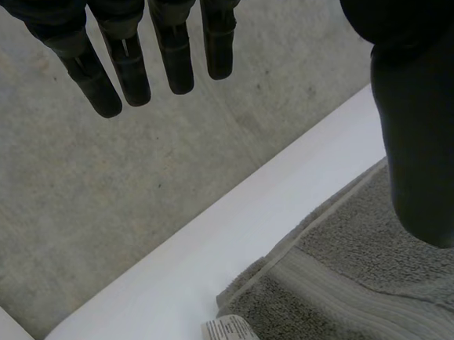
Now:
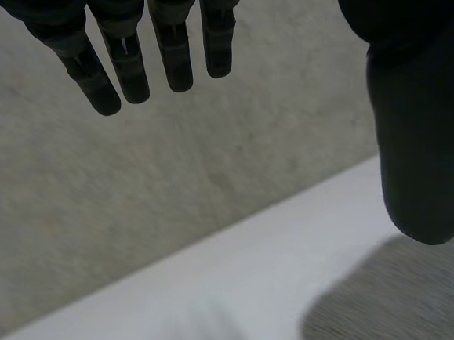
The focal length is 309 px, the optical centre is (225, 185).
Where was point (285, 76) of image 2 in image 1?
[287, 5]
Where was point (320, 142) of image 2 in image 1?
[333, 65]
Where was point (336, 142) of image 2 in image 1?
[348, 63]
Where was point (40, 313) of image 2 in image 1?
[115, 273]
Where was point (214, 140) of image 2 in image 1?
[233, 83]
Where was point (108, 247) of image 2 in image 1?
[160, 202]
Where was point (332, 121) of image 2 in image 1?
[341, 41]
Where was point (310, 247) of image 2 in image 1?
[352, 153]
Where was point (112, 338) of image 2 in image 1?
[194, 267]
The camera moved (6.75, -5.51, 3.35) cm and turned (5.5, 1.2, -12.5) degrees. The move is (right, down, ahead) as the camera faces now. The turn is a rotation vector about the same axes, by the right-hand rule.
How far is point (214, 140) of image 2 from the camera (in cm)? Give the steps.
Same point in image 1: (233, 83)
Lens distortion: small
With the camera's turn undone = (233, 83) rotated by (-5.5, -1.2, 12.5) degrees = (245, 118)
Disparity in x = 245 - 214 = 31 px
Pixels from centre = 245 - 225 = 20 px
Depth = (focal length * move right - pixels from centre * move ahead) / disparity = (309 * 6.75 - 20 * 3.35) / 31 = (2085.75 - 67) / 31 = 2018.75 / 31 = 65.1 cm
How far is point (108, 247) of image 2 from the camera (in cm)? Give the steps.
Same point in image 1: (160, 202)
Lens distortion: small
With the camera's turn undone = (160, 202) rotated by (-5.5, -1.2, 12.5) degrees = (147, 216)
Disparity in x = 147 - 108 = 39 px
Pixels from centre = 147 - 225 = -78 px
Depth = (focal length * move right - pixels from centre * move ahead) / disparity = (309 * 6.75 - (-78) * 3.35) / 39 = (2085.75 - (-261.3)) / 39 = 2347.05 / 39 = 60.2 cm
